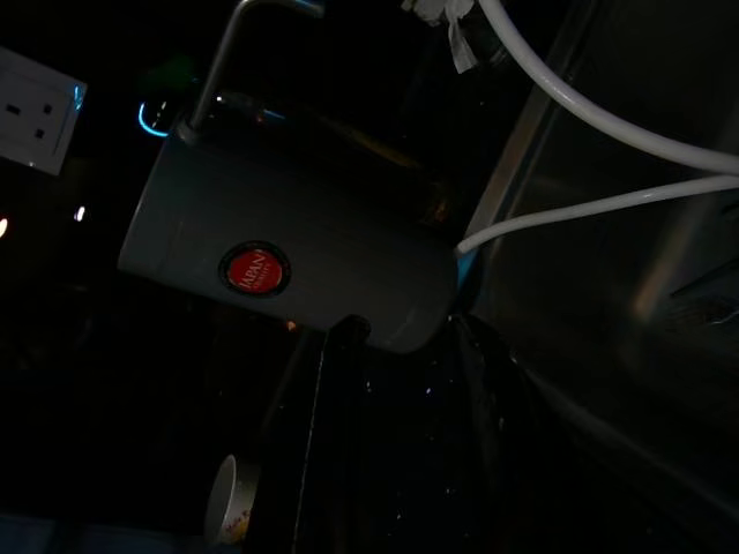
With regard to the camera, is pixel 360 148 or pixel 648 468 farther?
pixel 360 148

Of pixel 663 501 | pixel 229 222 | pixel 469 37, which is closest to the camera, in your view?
pixel 663 501

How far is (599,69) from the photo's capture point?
1.331ft

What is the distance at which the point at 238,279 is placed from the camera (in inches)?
13.08

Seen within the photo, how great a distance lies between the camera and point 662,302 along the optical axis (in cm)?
37.6

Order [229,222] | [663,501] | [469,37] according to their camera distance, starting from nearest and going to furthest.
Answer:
[663,501]
[229,222]
[469,37]

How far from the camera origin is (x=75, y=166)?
1.357 feet

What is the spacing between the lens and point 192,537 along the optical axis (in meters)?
0.471

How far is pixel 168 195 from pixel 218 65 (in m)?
0.088

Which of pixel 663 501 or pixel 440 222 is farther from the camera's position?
pixel 440 222

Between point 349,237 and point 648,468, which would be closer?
point 648,468

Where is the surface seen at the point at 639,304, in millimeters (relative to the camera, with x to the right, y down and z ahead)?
(219, 24, 386)

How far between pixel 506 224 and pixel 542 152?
87mm

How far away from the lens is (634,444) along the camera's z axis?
9.96 inches

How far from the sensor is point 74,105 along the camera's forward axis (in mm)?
395

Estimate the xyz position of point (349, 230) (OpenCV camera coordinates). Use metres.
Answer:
(-0.019, -0.034, 0.356)

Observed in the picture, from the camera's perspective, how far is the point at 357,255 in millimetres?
355

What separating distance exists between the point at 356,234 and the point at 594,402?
202mm

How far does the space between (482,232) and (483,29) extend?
187 millimetres

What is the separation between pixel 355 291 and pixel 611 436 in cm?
19.3

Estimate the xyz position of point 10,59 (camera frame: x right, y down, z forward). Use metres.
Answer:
(-0.290, -0.172, 0.374)

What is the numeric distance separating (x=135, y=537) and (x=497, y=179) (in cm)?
47.9

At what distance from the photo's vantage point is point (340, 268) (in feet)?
1.147
